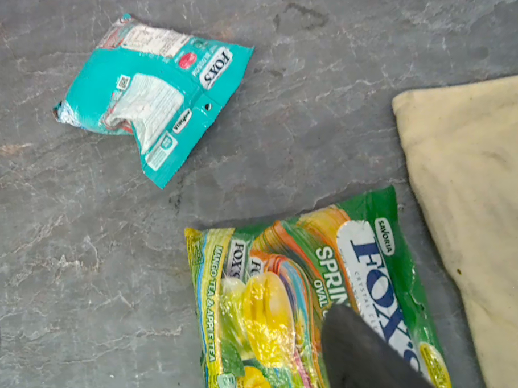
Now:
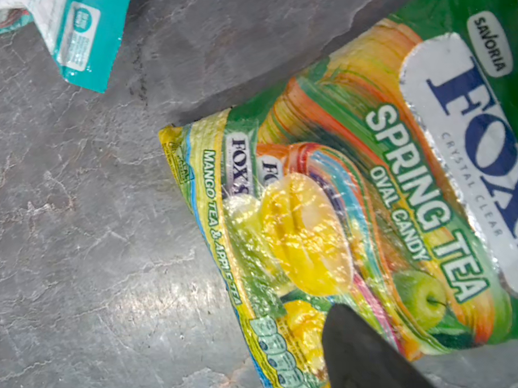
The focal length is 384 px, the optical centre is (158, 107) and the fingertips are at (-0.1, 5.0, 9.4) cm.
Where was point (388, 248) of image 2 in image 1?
[318, 335]
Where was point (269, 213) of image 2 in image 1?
[249, 294]
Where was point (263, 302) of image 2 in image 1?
[230, 362]
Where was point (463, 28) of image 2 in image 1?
[372, 222]
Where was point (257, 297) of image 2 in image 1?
[227, 357]
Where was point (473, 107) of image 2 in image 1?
[372, 264]
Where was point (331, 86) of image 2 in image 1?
[299, 229]
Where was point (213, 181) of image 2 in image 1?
[217, 265]
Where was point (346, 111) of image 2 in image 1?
[305, 244]
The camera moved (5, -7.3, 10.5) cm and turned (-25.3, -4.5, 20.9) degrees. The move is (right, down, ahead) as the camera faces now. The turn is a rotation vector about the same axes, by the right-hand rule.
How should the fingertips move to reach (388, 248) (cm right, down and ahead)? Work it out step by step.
Match in image 1: (318, 335)
Lens distortion: small
Without the rotation = (318, 335) rotated by (25.3, 4.5, -20.9) degrees = (371, 82)
Parallax in y = 82 - 248 = -166 px
Pixels from centre = 82 - 107 = -25 px
Depth = (focal length · move down - pixels from centre · move ahead) / parallax = (384 · (-7.3) - (-25) · 10.5) / (-166) = (-2803.2 - (-262.5)) / (-166) = -2540.7 / (-166) = 15.3 cm
Right of the camera ≈ 9.2 cm
Down from the camera ≈ 5.3 cm
From the fingertips = (right, down, depth) - fingertips = (9.2, 5.3, 15.3) - (-0.1, 5.0, 9.4) = (9.3, 0.3, 5.9) cm
Between the fingers? no
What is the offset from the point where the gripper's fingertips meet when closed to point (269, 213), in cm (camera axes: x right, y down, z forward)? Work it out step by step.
Match in image 1: (249, 294)
Lens distortion: small
Without the rotation = (249, 294) rotated by (25.3, 4.5, -20.9) degrees = (300, 71)
Parallax in y = 71 - 213 = -142 px
Pixels from centre = 71 - 107 = -36 px
Depth = (focal length · move down - pixels from centre · move ahead) / parallax = (384 · (-7.3) - (-36) · 10.5) / (-142) = (-2803.2 - (-378)) / (-142) = -2425.2 / (-142) = 17.1 cm
Right of the camera ≈ 4.9 cm
Down from the camera ≈ 4.4 cm
From the fingertips = (right, down, depth) - fingertips = (4.9, 4.4, 17.1) - (-0.1, 5.0, 9.4) = (5.0, -0.6, 7.7) cm
Between the fingers? no
